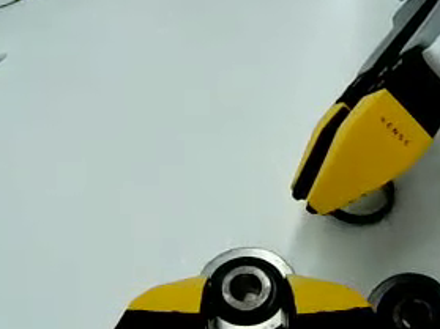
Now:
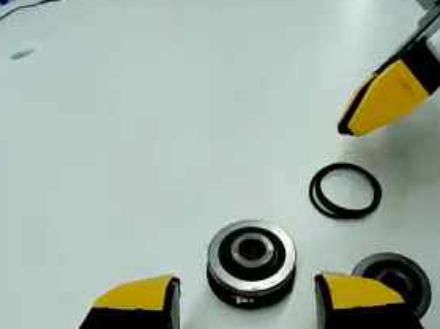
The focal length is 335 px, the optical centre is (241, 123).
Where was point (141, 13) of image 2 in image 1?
[116, 0]
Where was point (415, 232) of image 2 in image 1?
[433, 242]
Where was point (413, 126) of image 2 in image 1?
hidden
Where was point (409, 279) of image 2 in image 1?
[431, 306]
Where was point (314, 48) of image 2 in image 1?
[304, 21]
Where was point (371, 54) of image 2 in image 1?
[366, 24]
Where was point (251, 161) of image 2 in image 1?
[242, 168]
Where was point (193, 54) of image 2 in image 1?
[172, 42]
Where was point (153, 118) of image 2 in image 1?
[131, 124]
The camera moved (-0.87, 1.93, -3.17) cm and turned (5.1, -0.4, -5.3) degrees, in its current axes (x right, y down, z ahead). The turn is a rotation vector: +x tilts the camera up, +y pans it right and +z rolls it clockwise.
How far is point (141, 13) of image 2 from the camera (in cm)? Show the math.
Match in image 1: (116, 0)
Lens distortion: too large to triangulate
Depth ≈ 56.9 cm
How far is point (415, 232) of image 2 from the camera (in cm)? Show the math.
Match in image 1: (433, 242)
Lens distortion: too large to triangulate
Depth ≈ 17.6 cm
